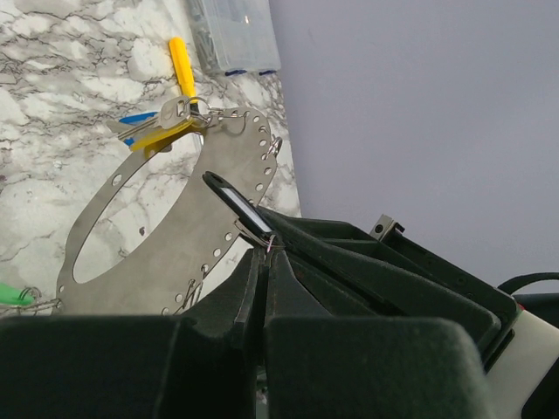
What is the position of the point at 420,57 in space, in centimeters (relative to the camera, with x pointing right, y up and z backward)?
(26.7, 30.3, -65.7)

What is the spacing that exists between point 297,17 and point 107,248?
0.646 meters

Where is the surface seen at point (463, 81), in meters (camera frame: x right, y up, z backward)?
(0.338, 0.247, -0.633)

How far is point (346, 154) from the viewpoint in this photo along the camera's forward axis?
2.448 feet

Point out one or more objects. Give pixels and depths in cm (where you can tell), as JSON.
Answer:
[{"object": "keys", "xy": [162, 132], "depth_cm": 20.1}, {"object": "yellow screwdriver", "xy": [182, 68], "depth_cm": 42.9}, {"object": "keyring", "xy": [188, 249]}, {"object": "green key", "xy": [10, 295], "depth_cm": 25.0}, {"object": "black fob", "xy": [231, 198], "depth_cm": 17.0}]

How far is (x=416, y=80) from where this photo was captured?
2.186 ft

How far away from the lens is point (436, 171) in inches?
26.81

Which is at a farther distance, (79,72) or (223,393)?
(79,72)

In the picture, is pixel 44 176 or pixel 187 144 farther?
pixel 187 144

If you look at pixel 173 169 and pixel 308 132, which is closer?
pixel 173 169

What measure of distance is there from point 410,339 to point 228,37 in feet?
1.752

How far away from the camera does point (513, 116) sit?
0.610 metres

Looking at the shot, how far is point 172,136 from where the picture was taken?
0.206 metres

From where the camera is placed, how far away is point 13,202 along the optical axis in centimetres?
25.7

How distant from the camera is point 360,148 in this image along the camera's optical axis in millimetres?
732

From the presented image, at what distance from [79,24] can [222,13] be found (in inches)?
8.50

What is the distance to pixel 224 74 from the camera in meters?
0.503

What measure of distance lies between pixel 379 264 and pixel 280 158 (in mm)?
567
